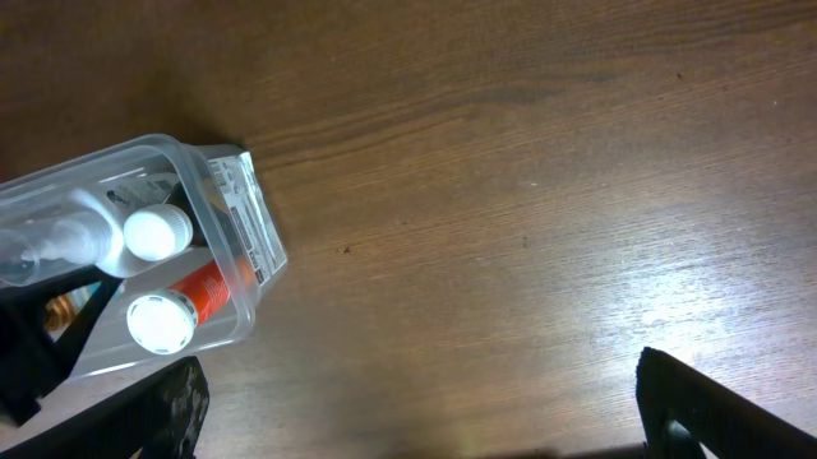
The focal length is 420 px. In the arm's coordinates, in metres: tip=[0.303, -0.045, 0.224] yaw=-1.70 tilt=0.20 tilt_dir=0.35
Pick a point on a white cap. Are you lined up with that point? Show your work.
White cap: at (157, 225)
Going straight down, the gripper lands at: (435, 199)
Error right in the image ≈ -0.147 m
Error up in the image ≈ 0.003 m
Image right, in the arm's axes = (cos(yaw), sin(yaw)) = (cos(-1.70), sin(-1.70)) = (-0.129, -0.992)
Image up, in the arm's axes = (-sin(yaw), cos(yaw)) = (0.992, -0.129)
Move = error right × image right + error up × image up = -0.147 × (-0.129, -0.992) + 0.003 × (0.992, -0.129) = (0.022, 0.145) m
New position = tip + move = (0.303, -0.045) + (0.022, 0.145) = (0.325, 0.100) m
Length of the move = √(0.022² + 0.145²) = 0.147 m
Lined up (within 0.02 m)? 0.147 ≥ 0.02, so no
